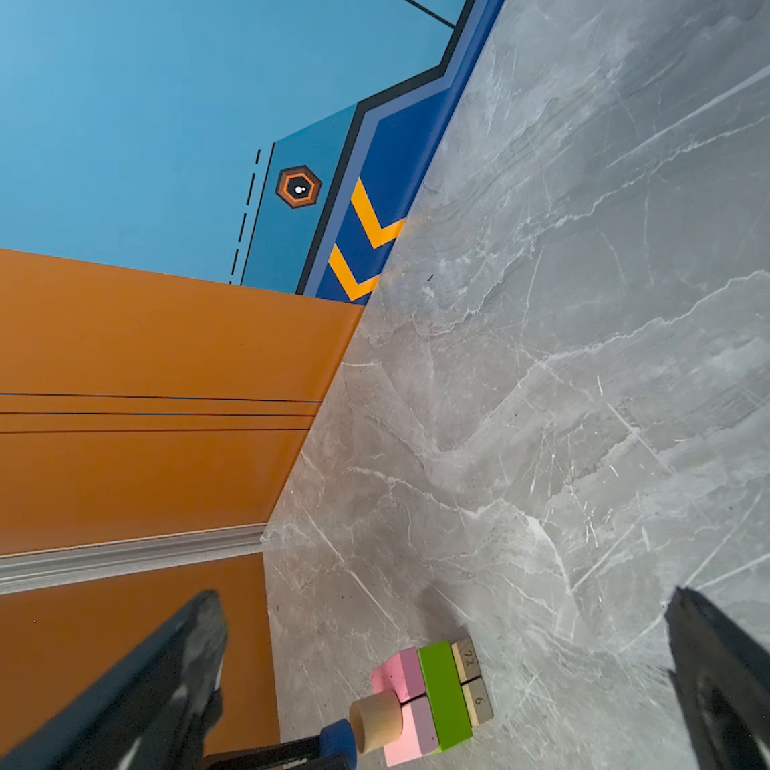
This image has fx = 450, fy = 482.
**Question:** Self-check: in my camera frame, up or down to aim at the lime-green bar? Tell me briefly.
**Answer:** Needs to go down.

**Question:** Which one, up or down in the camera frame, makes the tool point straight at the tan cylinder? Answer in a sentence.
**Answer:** That's a move down.

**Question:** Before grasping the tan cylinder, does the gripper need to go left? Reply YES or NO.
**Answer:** YES

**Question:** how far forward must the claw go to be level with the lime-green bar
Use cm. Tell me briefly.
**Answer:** About 12 cm.

